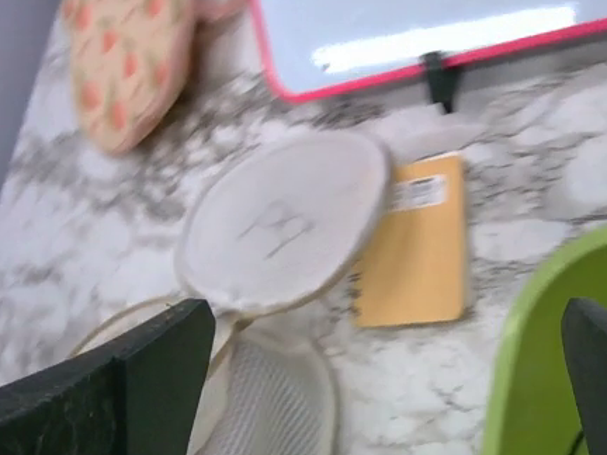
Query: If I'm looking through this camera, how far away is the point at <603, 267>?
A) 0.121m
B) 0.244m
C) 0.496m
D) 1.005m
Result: B) 0.244m
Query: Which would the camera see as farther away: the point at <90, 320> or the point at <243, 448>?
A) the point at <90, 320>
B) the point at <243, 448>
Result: A) the point at <90, 320>
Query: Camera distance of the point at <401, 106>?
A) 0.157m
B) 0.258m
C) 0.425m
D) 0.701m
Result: C) 0.425m
